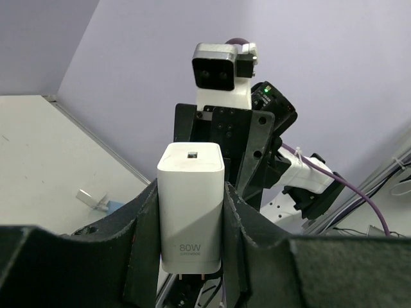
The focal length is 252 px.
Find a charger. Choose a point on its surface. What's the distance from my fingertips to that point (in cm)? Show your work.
Where the fingertips would meet: at (194, 185), depth ≈ 14.9 cm
Charger: at (191, 225), depth ≈ 11.2 cm
Ahead = object depth - fingertip depth = 11.2 - 14.9 = -3.7 cm
Right of the fingertips ≈ 0.0 cm
Down from the fingertips ≈ 1.3 cm
Total distance = √(ahead² + right² + down²) = √((-3.7)² + 0.0² + 1.3²) = 3.9 cm
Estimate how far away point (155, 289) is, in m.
0.110
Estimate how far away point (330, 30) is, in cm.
68.7
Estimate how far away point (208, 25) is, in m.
0.750
